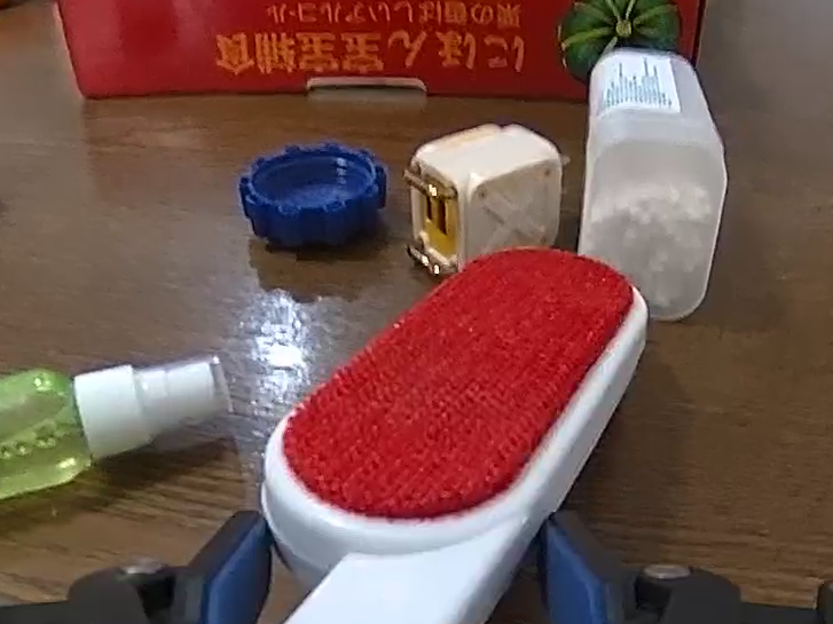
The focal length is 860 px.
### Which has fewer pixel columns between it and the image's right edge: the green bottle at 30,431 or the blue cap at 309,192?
The blue cap

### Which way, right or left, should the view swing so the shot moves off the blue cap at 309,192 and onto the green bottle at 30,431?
Left

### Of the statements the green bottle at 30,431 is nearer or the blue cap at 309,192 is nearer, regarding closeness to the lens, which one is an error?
The blue cap is nearer

